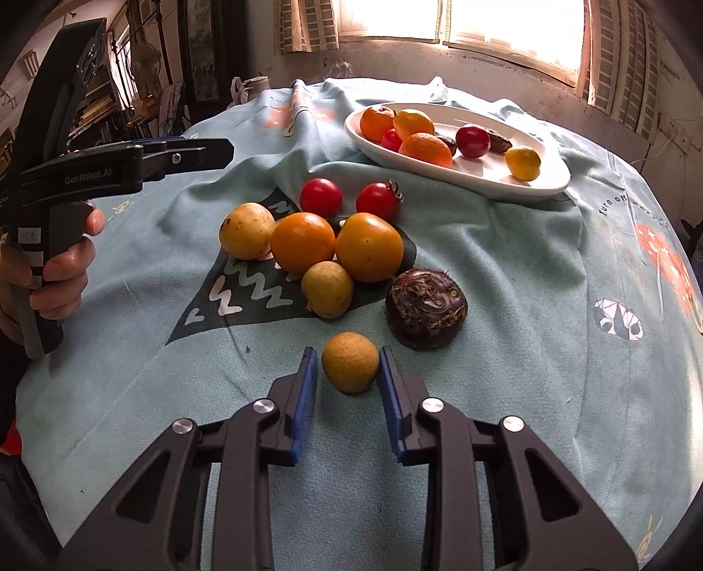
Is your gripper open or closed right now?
It is partly open, with its jaws on either side of a small round brownish-yellow item.
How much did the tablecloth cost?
I can't tell from the photo.
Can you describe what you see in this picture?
Two gripper jaws reach toward a small round item on a blue-green cloth, with red, orange and brown produce nearby, a white plate holding more behind it, and a hand holding another gripper on the left.
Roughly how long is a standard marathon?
About 42 kilometres.
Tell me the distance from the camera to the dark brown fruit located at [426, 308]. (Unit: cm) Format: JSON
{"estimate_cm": 12.2}
